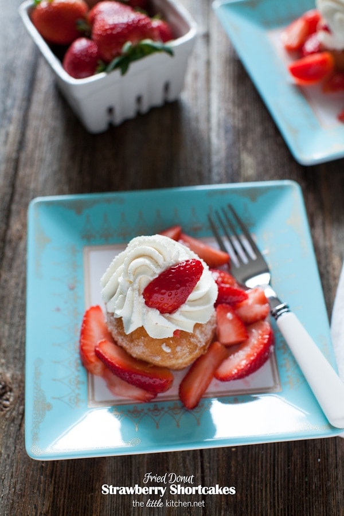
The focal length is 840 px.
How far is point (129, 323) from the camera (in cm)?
43.6
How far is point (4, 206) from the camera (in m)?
0.52
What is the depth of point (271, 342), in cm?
45.6
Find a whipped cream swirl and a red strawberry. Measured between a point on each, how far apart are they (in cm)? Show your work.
Whipped cream swirl: at (141, 274), depth ~ 42.8 cm
Red strawberry: at (133, 368), depth ~ 44.5 cm
Gap in the image plane ~ 5.0 cm
Depth gap = 44.5 - 42.8 = 1.7 cm
Straight-line distance = sqrt(gap in the image plane**2 + depth gap**2) = sqrt(5.0**2 + 1.7**2) = 5.3 cm
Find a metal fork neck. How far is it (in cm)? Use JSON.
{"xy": [275, 303], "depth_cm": 46.5}
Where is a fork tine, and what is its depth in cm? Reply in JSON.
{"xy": [233, 239], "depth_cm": 49.0}
